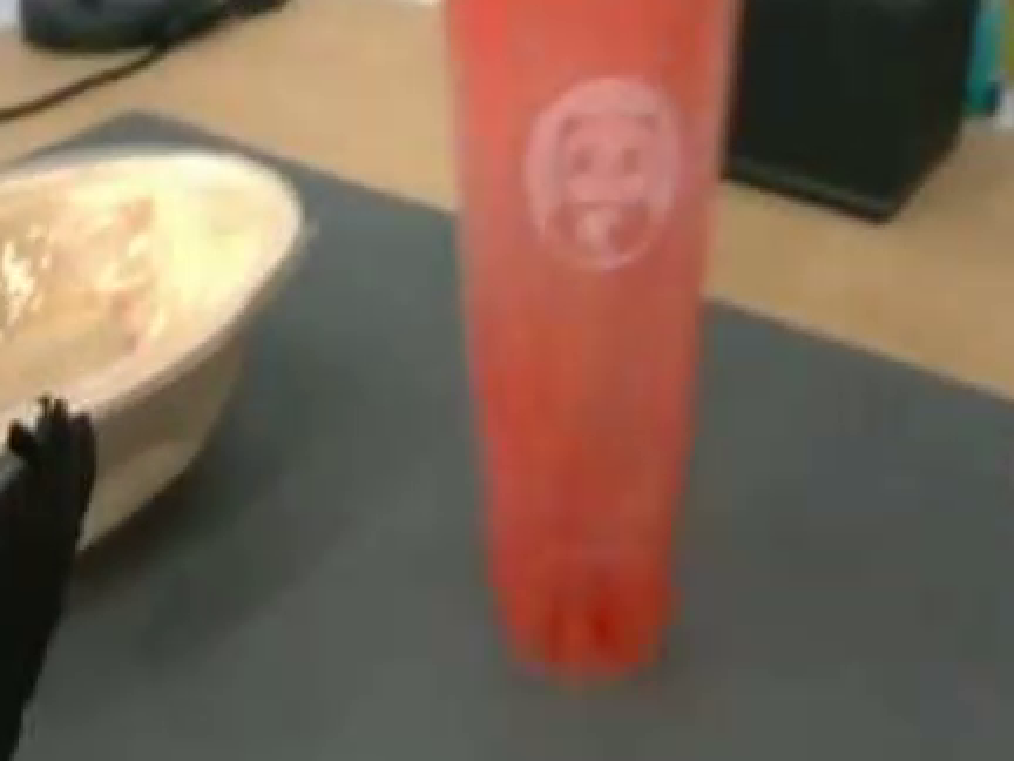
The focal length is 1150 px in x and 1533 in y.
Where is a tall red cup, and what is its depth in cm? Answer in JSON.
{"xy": [587, 318], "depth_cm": 28.8}
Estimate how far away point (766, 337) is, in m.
0.475
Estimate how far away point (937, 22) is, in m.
0.554
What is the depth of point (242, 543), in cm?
38.7
